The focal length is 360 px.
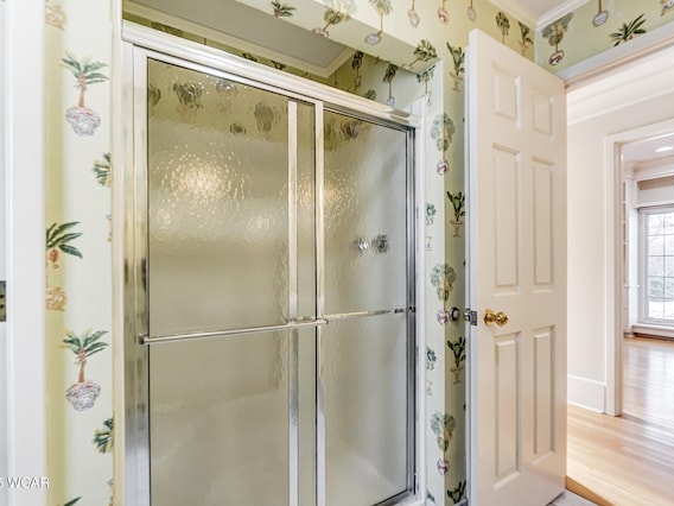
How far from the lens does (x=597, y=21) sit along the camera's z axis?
5.28 ft

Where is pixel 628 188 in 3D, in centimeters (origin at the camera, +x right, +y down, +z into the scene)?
(437, -97, 534)

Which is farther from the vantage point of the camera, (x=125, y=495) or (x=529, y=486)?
(x=529, y=486)

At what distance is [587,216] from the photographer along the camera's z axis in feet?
9.51

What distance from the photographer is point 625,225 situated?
210 inches

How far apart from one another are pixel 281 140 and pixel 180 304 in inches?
29.0

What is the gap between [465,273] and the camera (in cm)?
150

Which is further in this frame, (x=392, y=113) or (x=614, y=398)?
(x=614, y=398)

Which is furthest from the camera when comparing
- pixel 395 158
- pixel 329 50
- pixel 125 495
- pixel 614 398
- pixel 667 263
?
pixel 667 263

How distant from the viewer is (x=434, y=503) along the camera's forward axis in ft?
5.13

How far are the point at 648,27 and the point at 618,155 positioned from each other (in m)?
1.69

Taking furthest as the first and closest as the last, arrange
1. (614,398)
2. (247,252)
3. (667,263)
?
(667,263) → (614,398) → (247,252)

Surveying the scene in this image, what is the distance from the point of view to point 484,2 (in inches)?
66.0

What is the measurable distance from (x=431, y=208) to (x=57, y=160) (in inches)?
51.8

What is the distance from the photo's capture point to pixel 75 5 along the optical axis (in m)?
0.88

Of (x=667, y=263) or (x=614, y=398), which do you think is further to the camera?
(x=667, y=263)

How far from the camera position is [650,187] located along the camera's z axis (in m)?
5.30

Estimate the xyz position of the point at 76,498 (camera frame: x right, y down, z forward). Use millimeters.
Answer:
(-633, 595, 875)

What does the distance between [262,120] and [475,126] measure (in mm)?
835

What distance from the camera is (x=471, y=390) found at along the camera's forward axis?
4.58 ft

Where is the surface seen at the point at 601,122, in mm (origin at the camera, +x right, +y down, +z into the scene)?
(2118, -1044, 2859)

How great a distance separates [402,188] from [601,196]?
2093mm

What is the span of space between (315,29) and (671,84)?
9.44 feet
